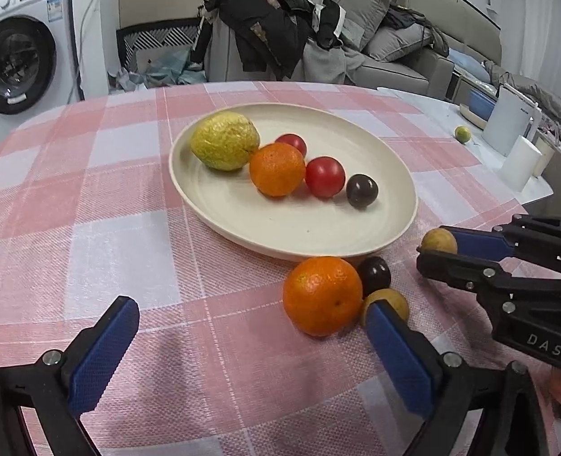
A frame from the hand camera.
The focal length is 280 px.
What's the camera's distance to the spot at 316,2?

120.7 centimetres

What's the camera's distance to the spot at 300,120?

33.6 centimetres

What's the camera's distance to the spot at 461,74?

142.2 centimetres

